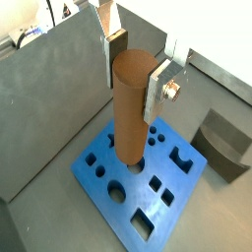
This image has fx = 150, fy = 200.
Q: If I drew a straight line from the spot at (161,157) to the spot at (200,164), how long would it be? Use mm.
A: 89 millimeters
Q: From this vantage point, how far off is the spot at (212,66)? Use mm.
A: 554 millimeters
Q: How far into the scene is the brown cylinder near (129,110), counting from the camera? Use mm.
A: 138 millimeters
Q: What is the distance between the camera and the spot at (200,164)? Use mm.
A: 358 millimeters
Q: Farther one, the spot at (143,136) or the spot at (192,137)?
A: The spot at (192,137)
